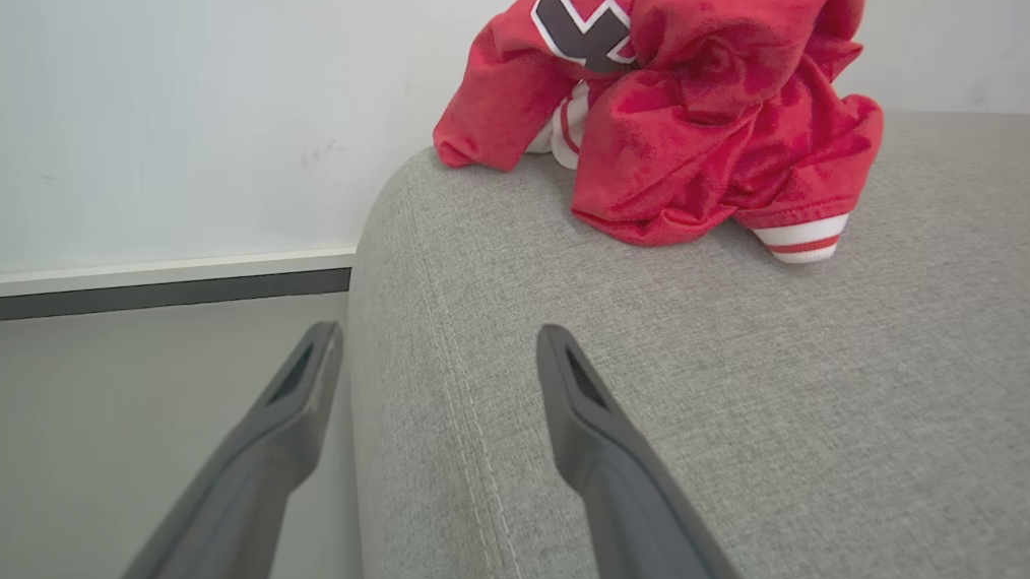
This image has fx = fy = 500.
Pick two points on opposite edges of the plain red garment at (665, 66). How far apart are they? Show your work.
Real span ≈ 15.3 cm
Opposite edges: (472, 44), (831, 85)
Apparent span = √((831 − 472)² + (85 − 44)²) = 361 px
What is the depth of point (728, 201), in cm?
19.8
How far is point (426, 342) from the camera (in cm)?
21.5
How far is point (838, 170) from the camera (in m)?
0.176
